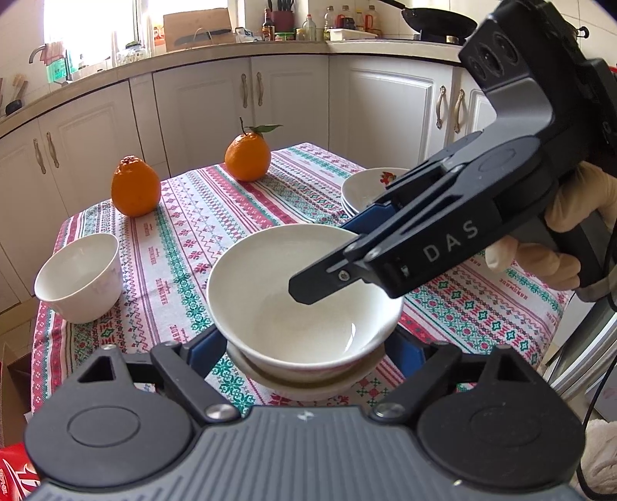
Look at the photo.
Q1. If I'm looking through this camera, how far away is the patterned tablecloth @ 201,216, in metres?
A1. Roughly 0.385 metres.

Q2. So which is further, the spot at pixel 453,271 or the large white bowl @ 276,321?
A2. The spot at pixel 453,271 lies farther out.

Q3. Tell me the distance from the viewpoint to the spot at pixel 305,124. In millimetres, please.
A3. I'd estimate 1217 millimetres.

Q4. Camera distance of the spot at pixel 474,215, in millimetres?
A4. Looks like 82 millimetres.

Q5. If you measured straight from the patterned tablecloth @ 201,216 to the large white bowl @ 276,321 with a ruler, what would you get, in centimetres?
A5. The distance is about 26.2 centimetres.

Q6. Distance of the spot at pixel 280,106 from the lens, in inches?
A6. Around 43.4 inches.

